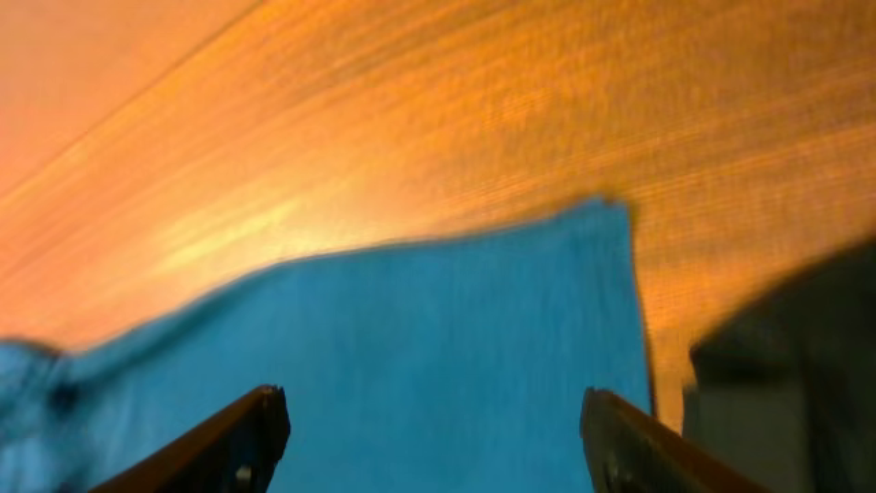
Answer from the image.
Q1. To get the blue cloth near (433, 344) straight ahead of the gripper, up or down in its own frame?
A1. Down

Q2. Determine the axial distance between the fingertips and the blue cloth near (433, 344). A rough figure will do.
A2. Approximately 15 cm

